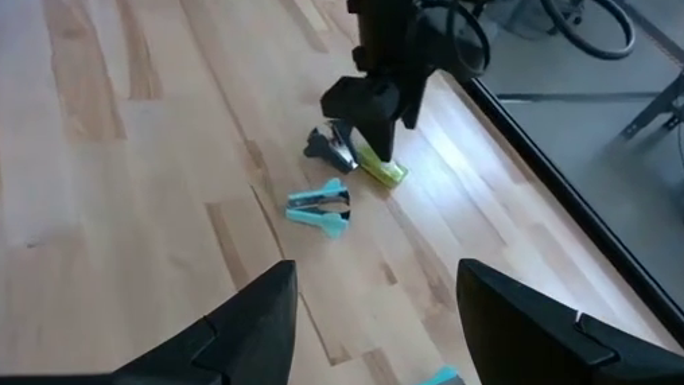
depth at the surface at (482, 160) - 21.0 in
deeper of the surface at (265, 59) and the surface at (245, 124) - the surface at (265, 59)
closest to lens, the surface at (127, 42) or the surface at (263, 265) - the surface at (263, 265)
